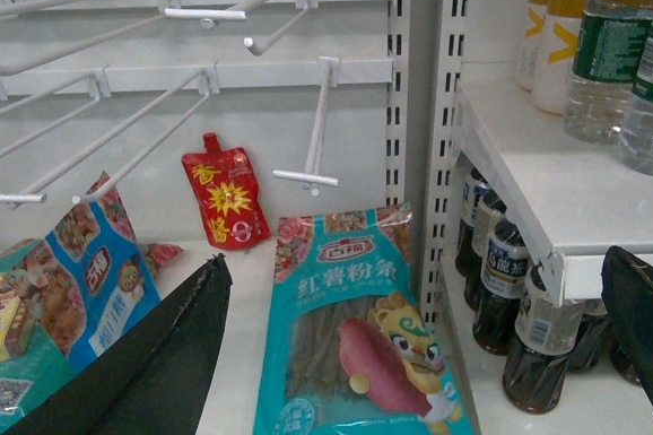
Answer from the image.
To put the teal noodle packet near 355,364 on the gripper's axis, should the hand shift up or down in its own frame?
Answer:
Down
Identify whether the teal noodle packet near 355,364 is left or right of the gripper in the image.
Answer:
Left
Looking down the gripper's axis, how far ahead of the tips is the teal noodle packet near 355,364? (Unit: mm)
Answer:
Roughly 214mm
